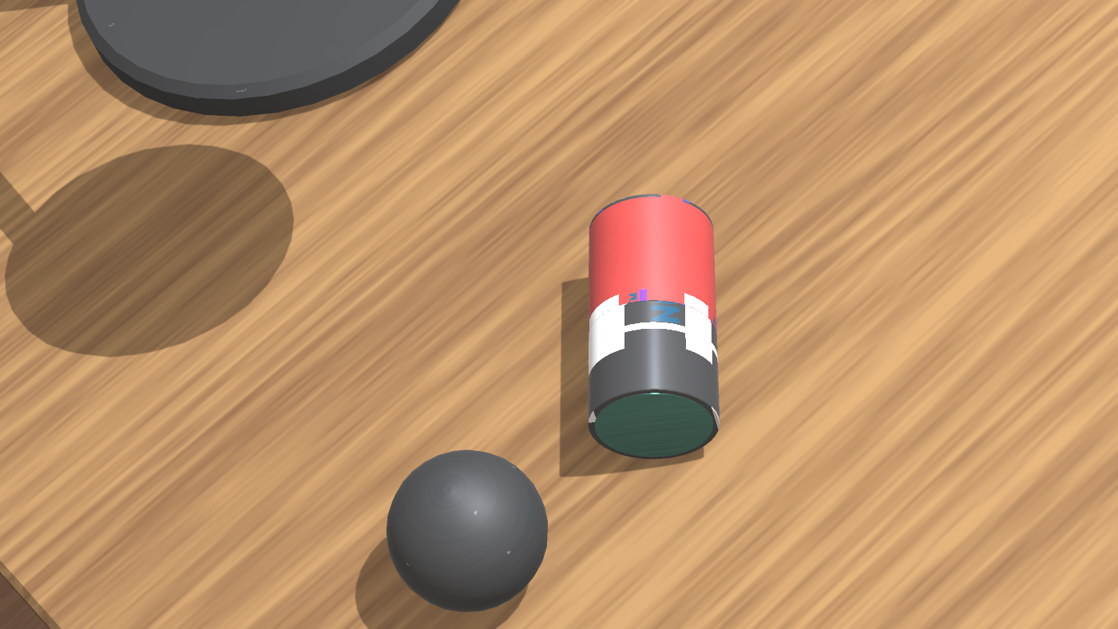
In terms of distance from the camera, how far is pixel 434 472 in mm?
583

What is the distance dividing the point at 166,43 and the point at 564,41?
12.0 centimetres

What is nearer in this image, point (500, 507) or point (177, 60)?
point (500, 507)

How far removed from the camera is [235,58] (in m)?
0.710

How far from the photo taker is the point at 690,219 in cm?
62.3

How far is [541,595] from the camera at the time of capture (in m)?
0.602

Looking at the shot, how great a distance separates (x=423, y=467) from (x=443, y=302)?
0.083 metres

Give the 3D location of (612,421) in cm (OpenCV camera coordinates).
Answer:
(1.3, 2.7, 60.1)

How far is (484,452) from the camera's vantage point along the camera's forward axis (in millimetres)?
591

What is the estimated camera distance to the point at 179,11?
726mm

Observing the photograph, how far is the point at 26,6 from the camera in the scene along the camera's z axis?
0.762 metres

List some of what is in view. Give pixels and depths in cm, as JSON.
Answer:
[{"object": "battery", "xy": [652, 328], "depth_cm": 60.0}]

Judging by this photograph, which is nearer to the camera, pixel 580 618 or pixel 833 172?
pixel 580 618

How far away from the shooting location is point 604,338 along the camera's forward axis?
605 mm

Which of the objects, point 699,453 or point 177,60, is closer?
point 699,453

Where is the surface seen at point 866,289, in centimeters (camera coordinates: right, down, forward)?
(8.1, -0.7, 63.3)

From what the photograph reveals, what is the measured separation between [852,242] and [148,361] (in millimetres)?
197

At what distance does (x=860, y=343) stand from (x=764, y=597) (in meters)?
0.076
